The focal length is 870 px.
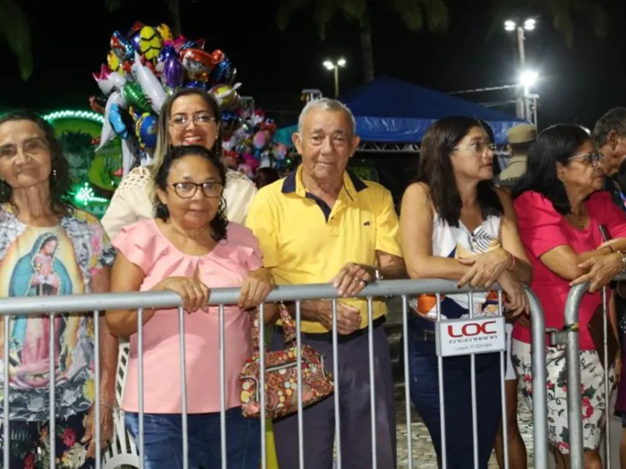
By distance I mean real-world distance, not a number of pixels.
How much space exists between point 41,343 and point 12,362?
4.8 inches

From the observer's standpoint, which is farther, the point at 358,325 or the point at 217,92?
the point at 217,92

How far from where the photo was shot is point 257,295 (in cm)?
321

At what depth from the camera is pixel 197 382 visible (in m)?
3.29

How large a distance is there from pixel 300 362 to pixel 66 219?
1.08 metres

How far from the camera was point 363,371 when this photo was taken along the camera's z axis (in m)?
3.72

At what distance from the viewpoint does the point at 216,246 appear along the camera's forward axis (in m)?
3.52

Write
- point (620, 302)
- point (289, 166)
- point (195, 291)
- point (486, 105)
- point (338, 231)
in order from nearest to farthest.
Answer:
point (195, 291) → point (338, 231) → point (620, 302) → point (289, 166) → point (486, 105)

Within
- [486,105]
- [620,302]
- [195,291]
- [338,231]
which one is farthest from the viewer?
[486,105]

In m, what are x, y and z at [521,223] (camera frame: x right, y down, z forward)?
(0.98, -0.05, 4.13)

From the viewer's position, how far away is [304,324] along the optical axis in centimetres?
374

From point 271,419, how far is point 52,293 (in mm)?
1035

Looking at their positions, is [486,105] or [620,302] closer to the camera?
[620,302]

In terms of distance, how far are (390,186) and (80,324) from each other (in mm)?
18686

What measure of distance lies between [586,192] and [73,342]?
243 cm

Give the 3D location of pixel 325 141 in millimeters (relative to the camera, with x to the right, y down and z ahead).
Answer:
(57, -411, 3841)

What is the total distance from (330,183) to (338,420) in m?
1.05

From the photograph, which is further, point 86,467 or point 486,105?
point 486,105

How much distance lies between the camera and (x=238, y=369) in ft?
11.1

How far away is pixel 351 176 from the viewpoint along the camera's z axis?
4.10 meters

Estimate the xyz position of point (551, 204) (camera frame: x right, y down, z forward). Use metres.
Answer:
(1.10, -0.14, 4.06)

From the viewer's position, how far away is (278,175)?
10277 mm

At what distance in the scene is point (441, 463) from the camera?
372cm
